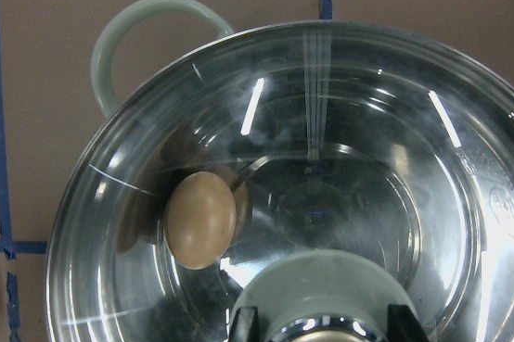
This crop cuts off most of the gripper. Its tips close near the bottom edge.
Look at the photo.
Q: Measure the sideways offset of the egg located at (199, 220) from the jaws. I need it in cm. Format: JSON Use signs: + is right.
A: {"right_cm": -6.3}
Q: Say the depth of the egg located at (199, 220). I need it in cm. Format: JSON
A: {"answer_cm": 24.3}
